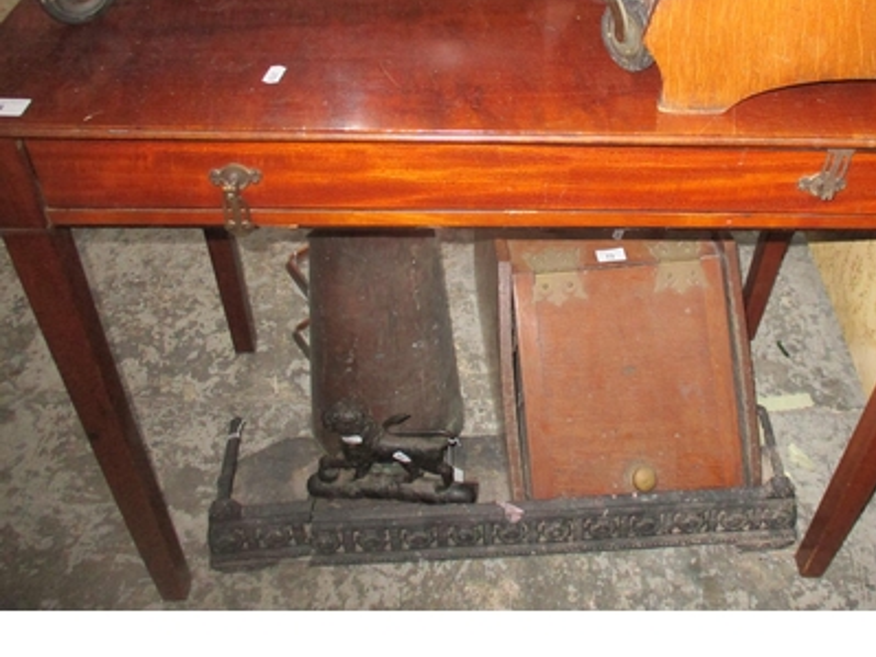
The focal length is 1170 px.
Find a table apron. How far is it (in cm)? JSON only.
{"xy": [510, 183], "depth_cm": 106.3}
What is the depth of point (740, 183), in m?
1.083
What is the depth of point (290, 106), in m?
1.026
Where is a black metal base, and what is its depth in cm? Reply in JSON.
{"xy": [495, 524], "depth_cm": 142.5}
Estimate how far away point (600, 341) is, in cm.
145.1
